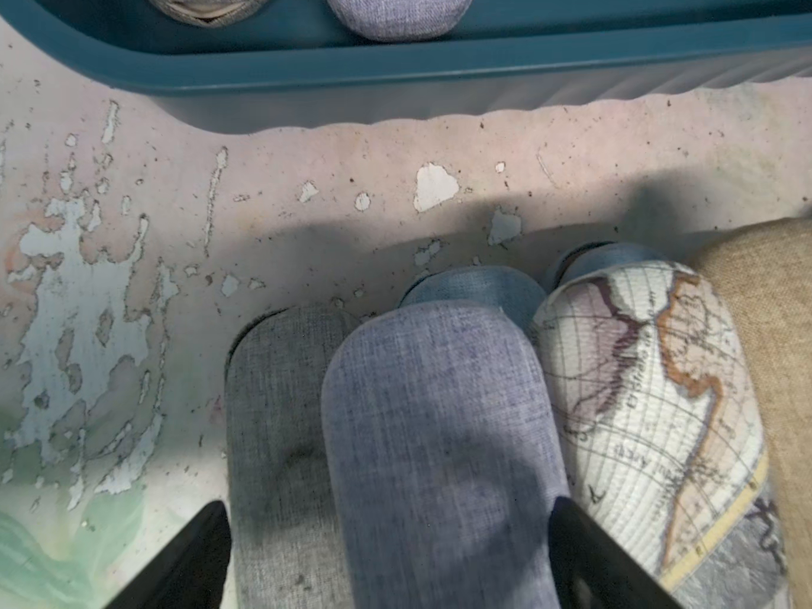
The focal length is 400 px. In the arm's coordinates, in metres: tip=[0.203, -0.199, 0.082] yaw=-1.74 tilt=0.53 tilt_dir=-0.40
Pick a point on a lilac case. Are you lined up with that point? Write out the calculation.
Lilac case: at (441, 421)
Spot straight below the gripper: (389, 501)
Gap right in the image ≈ 0.011 m
Gap up in the image ≈ 0.018 m
Image right, in the arm's axes = (cos(yaw), sin(yaw)) = (cos(-1.74), sin(-1.74)) = (-0.168, -0.986)
Image up, in the arm's axes = (-sin(yaw), cos(yaw)) = (0.986, -0.168)
Move = gap right * image right + gap up * image up = 0.011 * (-0.168, -0.986) + 0.018 * (0.986, -0.168) = (0.016, -0.014) m
Target = tip + move = (0.203, -0.199) + (0.016, -0.014) = (0.219, -0.213) m
Length of the move = sqrt(0.016^2 + (-0.014)^2) = 0.021 m
Lined up (within 0.02 m)? 0.021 >= 0.02, so no
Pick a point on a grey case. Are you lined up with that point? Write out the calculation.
Grey case: at (282, 421)
Spot straight below the gripper: (389, 501)
Gap right in the image ≈ -0.031 m
Gap up in the image ≈ 0.007 m
Image right, in the arm's axes = (cos(yaw), sin(yaw)) = (cos(-1.74), sin(-1.74)) = (-0.168, -0.986)
Image up, in the arm's axes = (-sin(yaw), cos(yaw)) = (0.986, -0.168)
Move = gap right * image right + gap up * image up = -0.031 * (-0.168, -0.986) + 0.007 * (0.986, -0.168) = (0.012, 0.029) m
Target = tip + move = (0.203, -0.199) + (0.012, 0.029) = (0.215, -0.170) m
Length of the move = sqrt(0.012^2 + 0.029^2) = 0.031 m
Lined up (within 0.02 m)? 0.031 >= 0.02, so no
